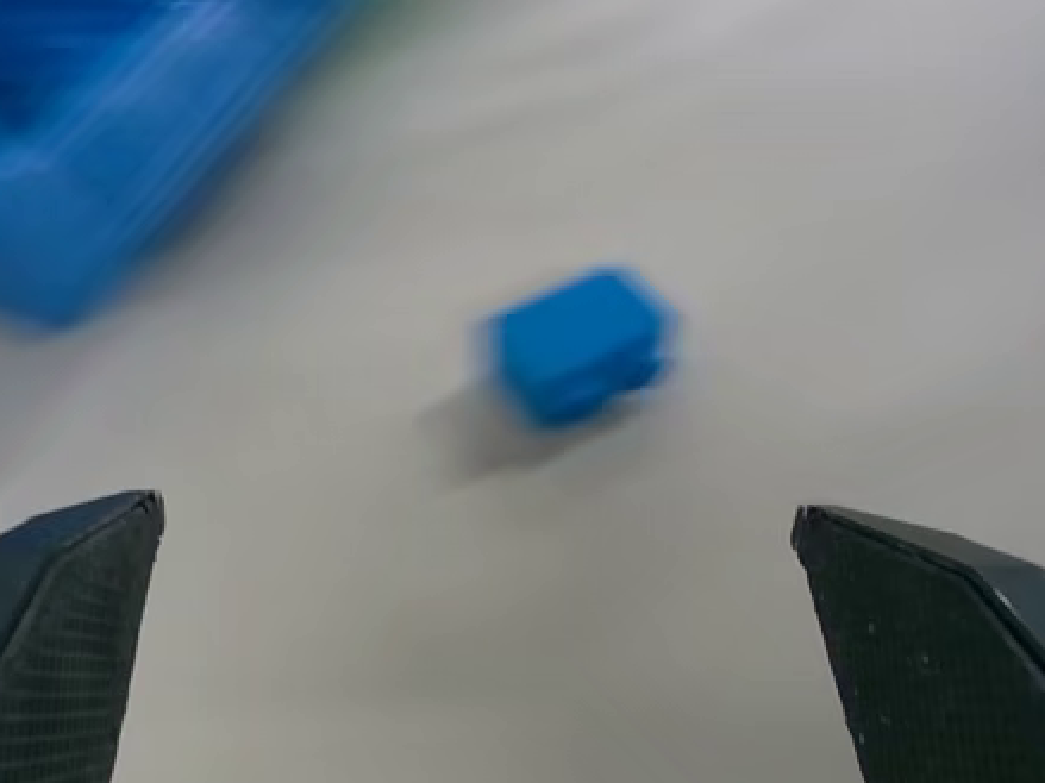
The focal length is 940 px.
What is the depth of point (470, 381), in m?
0.190
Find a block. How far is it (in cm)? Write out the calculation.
Location: (579, 341)
Opposite edges: (501, 385), (670, 308)
Apparent span = √((670 - 501)² + (385 - 308)²) = 186 px
Real span ≈ 3.6 cm
Distance from the camera = focal length · real span / apparent span = 940 · 3.6 / 186 = 18.2 cm
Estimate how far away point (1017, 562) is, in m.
0.075
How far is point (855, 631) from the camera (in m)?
0.088
